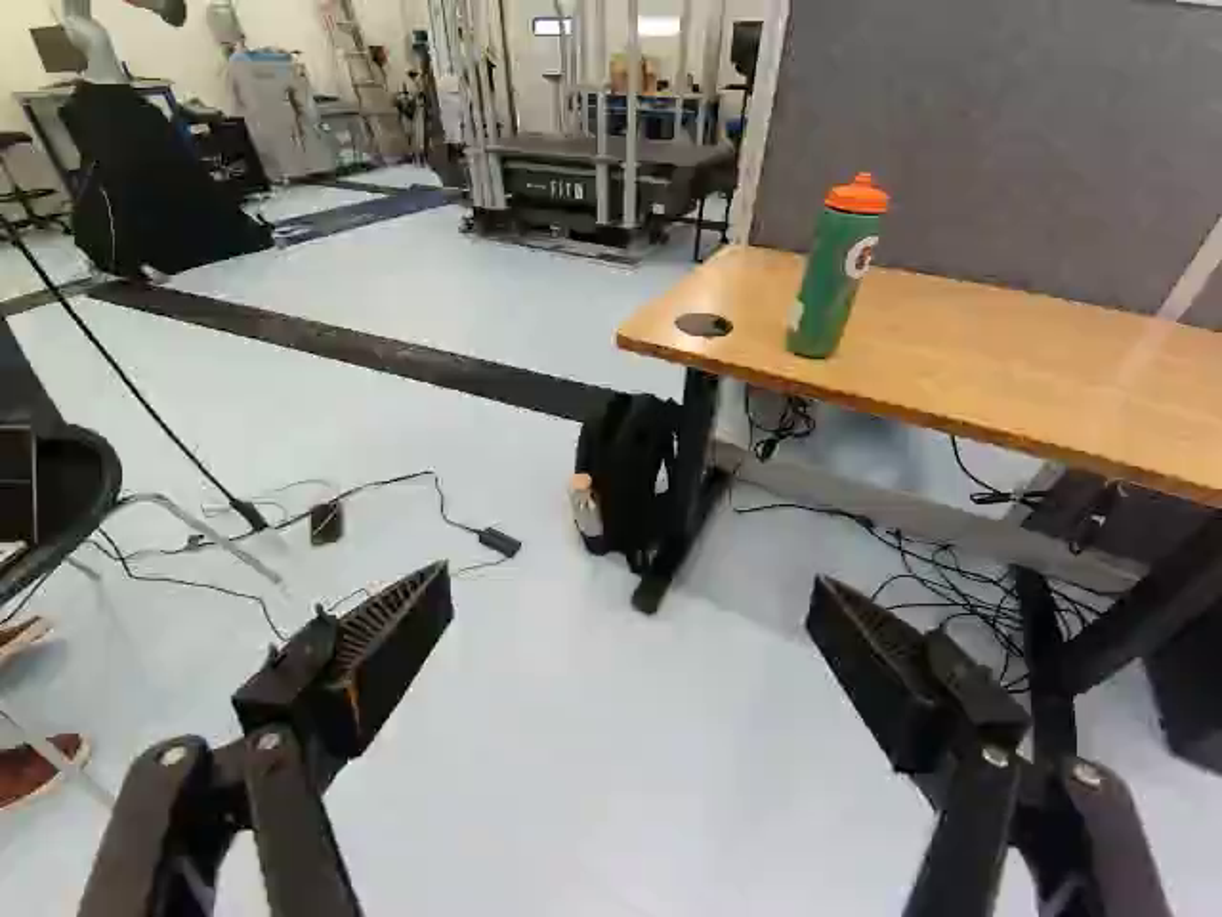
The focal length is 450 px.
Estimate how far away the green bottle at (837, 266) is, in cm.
56.5
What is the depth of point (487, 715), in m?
0.925
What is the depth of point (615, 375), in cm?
195.6
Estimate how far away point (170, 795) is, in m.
0.088
